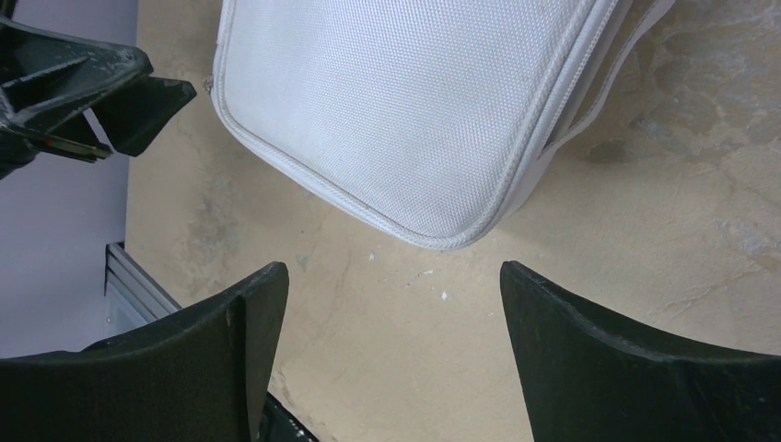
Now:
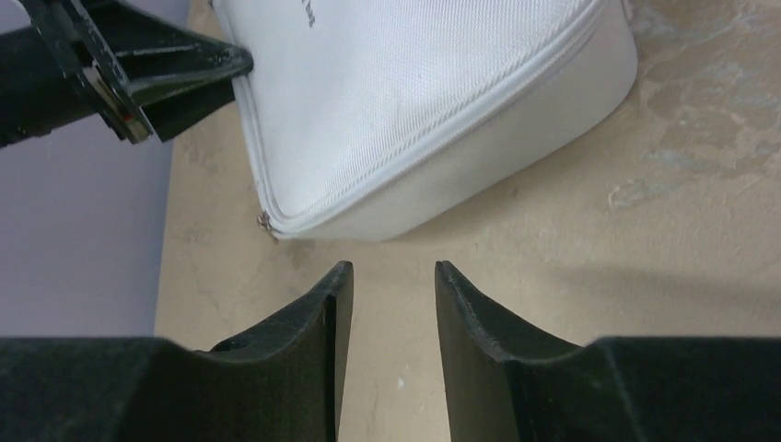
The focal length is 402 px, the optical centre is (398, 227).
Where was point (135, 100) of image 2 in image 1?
moved
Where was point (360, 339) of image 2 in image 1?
[340, 214]
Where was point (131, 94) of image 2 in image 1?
moved
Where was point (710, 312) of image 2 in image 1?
[630, 261]
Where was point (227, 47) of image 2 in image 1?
moved
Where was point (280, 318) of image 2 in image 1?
on the gripper
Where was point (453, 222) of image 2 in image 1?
hidden
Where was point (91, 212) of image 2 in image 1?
[46, 17]
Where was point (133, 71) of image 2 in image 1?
moved
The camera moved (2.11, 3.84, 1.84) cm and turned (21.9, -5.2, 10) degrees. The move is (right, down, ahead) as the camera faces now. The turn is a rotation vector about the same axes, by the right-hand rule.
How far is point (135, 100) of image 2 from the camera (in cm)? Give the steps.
In image 1: it moved, so can't triangulate
Depth by eye: about 23.4 cm
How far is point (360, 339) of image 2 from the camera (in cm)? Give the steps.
In image 1: (340, 214)
Lens distortion: small
With the camera's turn undone = (340, 214) rotated by (-21.9, 5.2, -10) degrees = (387, 380)
Disparity in y = 380 - 339 = 41 px
Pixels from centre = 380 - 227 = 153 px
Depth = (focal length * move down - pixels from centre * move ahead) / disparity = (402 * 3.84 - 153 * 1.84) / 41 = (1543.68 - 281.52) / 41 = 1262.16 / 41 = 30.8 cm
